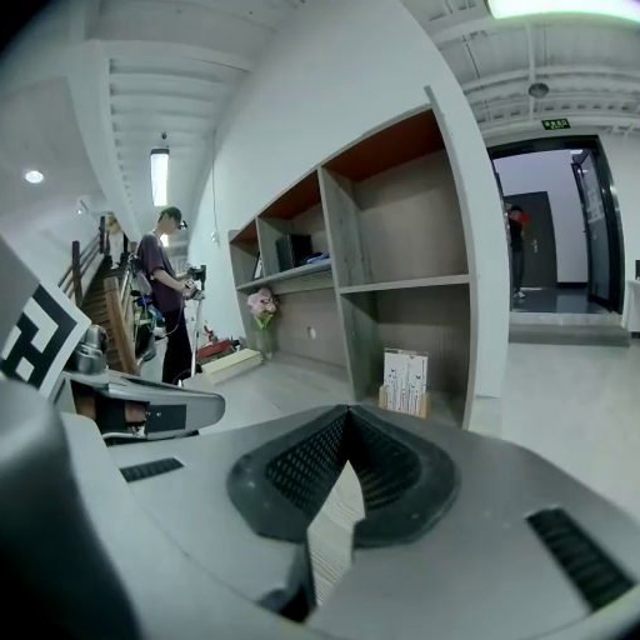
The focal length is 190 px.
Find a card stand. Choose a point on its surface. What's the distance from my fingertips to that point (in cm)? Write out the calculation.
Where the fingertips would meet: at (337, 402), depth ~ 10.7 cm
Card stand: at (405, 381), depth ~ 36.1 cm
Forward = object depth - fingertip depth = 36.1 - 10.7 = 25.4 cm
Right of the fingertips ~ 12.1 cm
Down from the fingertips ~ 8.4 cm
Straight-line distance = sqrt(forward**2 + right**2 + down**2) = sqrt(25.4**2 + 12.1**2 + 8.4**2) = 29.4 cm
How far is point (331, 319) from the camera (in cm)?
62.2
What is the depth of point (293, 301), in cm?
73.7
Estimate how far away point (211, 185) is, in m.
1.427
